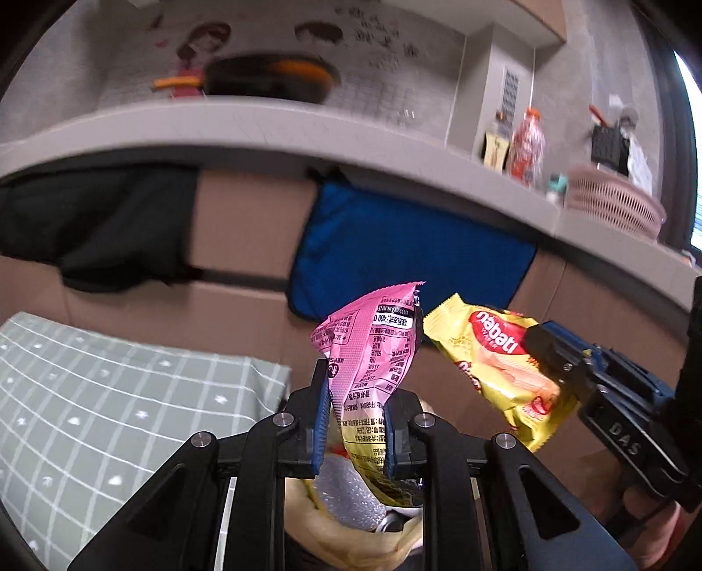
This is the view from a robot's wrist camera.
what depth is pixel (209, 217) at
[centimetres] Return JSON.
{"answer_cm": 28.6}
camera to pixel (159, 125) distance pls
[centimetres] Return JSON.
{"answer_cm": 20.0}
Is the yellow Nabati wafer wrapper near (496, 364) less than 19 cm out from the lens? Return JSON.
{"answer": true}
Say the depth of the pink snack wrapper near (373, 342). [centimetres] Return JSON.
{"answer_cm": 9.9}
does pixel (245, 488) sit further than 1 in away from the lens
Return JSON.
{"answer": true}
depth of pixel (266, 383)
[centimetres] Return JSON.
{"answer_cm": 36.3}
